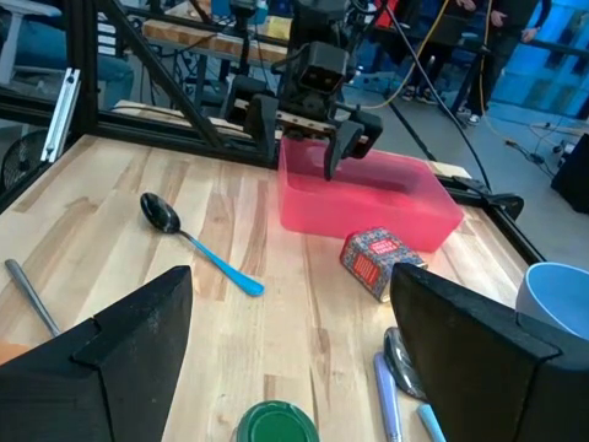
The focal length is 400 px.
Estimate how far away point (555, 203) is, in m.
2.985
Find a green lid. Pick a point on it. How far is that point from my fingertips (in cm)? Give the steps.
Where the fingertips would meet: at (301, 286), depth ≈ 10.9 cm
Green lid: at (274, 422), depth ≈ 21.1 cm
Forward = object depth - fingertip depth = 21.1 - 10.9 = 10.2 cm
Right of the fingertips ≈ -0.4 cm
Down from the fingertips ≈ 9.0 cm
Distance = sqrt(forward^2 + right^2 + down^2) = sqrt(10.2^2 + (-0.4)^2 + 9.0^2) = 13.6 cm
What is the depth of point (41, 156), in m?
0.581
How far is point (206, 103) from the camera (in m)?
2.718
